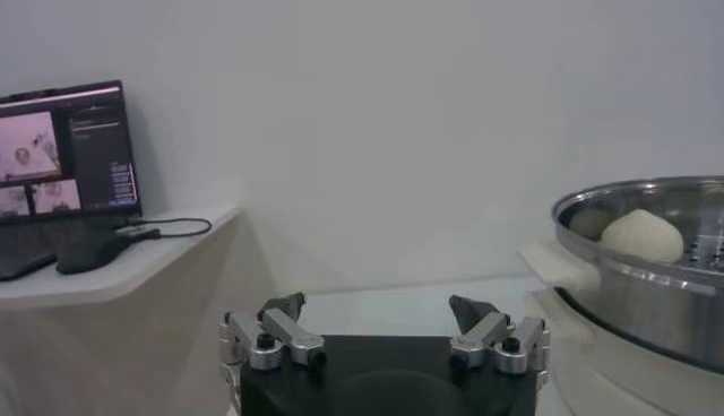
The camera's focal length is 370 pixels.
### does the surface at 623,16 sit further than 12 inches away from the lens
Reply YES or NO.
YES

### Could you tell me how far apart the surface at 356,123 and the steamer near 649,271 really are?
about 20.0 inches

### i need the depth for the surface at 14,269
about 18.2 inches

